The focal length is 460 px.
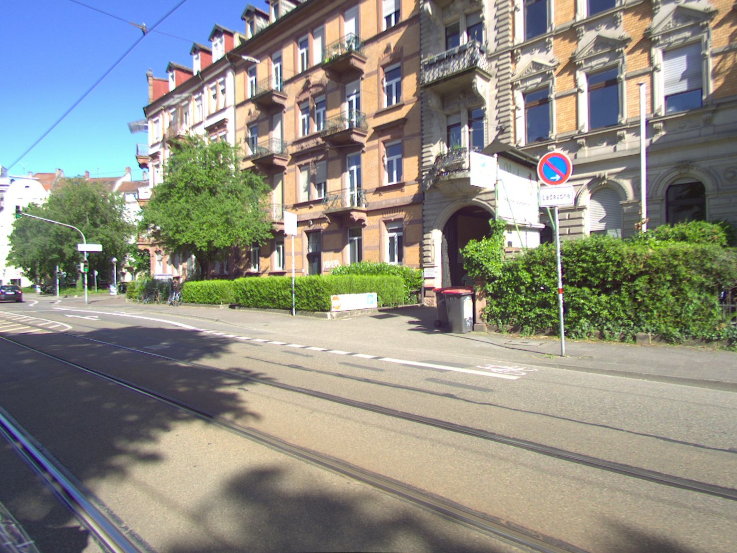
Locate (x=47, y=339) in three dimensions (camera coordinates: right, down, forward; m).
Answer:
(-9.54, 1.82, 13.33)

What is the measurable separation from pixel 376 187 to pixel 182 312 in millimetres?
11717

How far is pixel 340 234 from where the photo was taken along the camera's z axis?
2355 cm

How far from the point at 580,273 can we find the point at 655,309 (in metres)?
1.51

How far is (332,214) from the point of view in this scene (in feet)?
73.3

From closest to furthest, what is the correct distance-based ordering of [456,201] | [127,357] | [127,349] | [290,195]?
[127,357], [127,349], [456,201], [290,195]

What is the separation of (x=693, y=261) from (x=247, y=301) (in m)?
15.5

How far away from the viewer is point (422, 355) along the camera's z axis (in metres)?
9.68

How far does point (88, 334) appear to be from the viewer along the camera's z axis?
47.8 feet

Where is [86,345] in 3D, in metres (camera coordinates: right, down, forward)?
(-7.65, 1.82, 12.21)

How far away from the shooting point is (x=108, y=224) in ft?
175

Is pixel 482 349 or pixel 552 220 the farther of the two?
pixel 552 220

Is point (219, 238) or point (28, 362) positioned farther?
point (219, 238)

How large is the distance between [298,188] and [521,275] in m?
17.6

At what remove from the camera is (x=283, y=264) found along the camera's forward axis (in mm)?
27694

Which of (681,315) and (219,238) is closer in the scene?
(681,315)

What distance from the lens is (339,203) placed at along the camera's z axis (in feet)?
77.4

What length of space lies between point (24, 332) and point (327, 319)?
10874mm

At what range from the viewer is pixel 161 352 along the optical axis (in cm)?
1020

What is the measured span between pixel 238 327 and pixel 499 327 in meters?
8.94

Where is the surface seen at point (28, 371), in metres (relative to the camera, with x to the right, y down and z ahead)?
(-6.19, 1.68, 8.16)

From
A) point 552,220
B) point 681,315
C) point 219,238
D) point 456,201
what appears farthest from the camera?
point 219,238

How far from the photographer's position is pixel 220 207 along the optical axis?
23.3m
